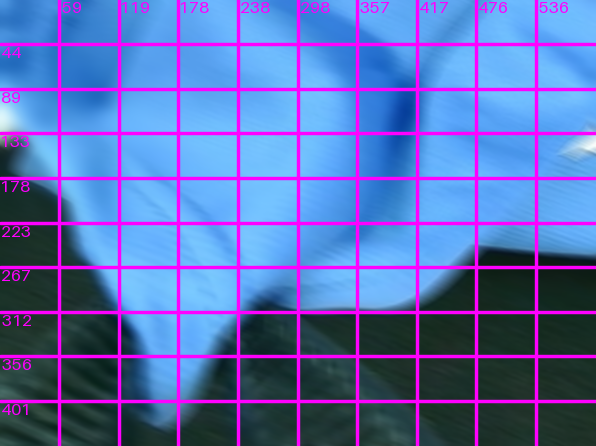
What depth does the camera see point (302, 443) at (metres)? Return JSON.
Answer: {"result_m": 0.094}
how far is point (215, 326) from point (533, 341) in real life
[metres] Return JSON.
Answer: {"result_m": 0.144}
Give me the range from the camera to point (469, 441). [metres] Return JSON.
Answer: {"result_m": 0.249}
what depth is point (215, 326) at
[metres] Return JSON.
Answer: {"result_m": 0.119}
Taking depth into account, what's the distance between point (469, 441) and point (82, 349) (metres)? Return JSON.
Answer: {"result_m": 0.174}
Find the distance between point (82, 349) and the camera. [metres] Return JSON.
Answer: {"result_m": 0.108}
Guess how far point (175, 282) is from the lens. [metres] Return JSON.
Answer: {"result_m": 0.120}
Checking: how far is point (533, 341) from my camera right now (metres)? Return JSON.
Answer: {"result_m": 0.234}
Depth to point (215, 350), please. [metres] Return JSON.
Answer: {"result_m": 0.121}
